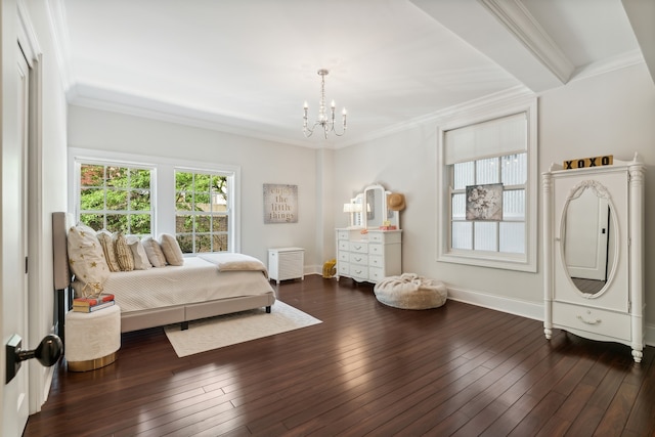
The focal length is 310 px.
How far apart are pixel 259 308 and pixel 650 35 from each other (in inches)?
171

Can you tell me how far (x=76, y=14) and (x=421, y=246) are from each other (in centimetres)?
481

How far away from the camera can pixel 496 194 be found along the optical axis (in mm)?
4230

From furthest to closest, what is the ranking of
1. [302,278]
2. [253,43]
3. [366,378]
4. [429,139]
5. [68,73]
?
[302,278] > [429,139] > [68,73] > [253,43] > [366,378]

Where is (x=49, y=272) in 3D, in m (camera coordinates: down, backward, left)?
(0.43, -2.46, 2.18)

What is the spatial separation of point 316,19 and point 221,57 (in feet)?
3.81

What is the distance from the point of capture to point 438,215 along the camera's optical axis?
4.75 m

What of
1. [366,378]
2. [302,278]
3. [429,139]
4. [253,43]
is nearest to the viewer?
[366,378]

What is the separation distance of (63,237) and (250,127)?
11.5ft

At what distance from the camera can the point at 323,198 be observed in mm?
6621

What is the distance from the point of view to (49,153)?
2.45m

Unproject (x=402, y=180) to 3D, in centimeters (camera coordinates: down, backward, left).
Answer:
(-64, -536, -128)

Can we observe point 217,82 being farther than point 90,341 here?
Yes

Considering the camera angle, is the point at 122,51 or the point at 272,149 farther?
the point at 272,149

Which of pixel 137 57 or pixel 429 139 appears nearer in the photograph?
pixel 137 57

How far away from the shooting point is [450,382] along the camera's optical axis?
7.58 feet

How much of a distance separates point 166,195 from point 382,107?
3.58m

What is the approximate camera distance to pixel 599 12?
8.11 ft

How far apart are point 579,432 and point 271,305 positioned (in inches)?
122

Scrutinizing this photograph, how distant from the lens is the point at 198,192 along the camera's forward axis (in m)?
5.33

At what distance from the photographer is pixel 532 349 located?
9.43 feet

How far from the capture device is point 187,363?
8.59ft

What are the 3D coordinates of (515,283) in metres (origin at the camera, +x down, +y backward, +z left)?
(0.82, -3.93, -2.35)
